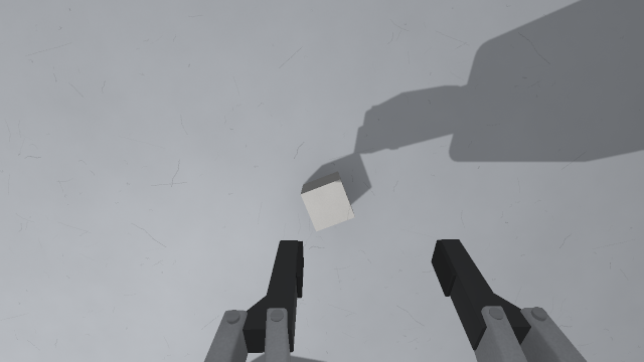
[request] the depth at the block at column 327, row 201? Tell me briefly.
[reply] Its depth is about 19.7 cm.
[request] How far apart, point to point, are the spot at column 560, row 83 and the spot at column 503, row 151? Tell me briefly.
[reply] They're about 5.6 cm apart.
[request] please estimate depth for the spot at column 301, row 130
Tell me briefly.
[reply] 21.3 cm or so.
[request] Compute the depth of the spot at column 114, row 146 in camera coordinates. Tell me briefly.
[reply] Close to 21.5 cm.
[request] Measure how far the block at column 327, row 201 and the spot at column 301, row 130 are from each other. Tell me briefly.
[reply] ~5.4 cm
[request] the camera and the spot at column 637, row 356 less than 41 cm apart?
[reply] yes
